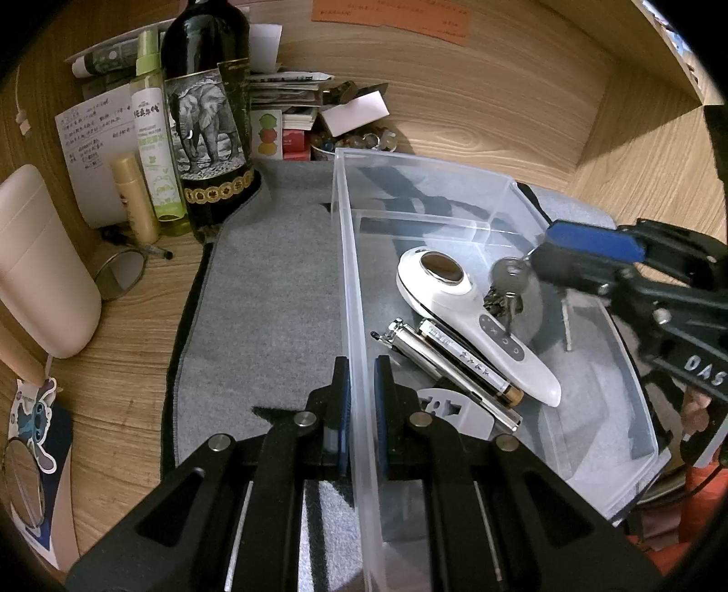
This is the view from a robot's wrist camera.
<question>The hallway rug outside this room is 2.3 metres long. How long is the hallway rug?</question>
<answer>The hallway rug is 2.3 metres long.</answer>
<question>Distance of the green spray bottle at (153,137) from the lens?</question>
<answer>0.158 m</answer>
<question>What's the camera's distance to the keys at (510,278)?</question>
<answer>0.147 m</answer>
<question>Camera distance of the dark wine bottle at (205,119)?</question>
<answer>0.142 m</answer>
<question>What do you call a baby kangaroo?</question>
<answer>A joey</answer>
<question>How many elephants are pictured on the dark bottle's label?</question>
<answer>One elephant</answer>
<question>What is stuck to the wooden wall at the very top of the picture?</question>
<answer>An orange piece of paper with writing</answer>
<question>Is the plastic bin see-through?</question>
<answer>Yes, the bin is see-through.</answer>
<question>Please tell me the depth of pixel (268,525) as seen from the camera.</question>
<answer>0.040 m</answer>
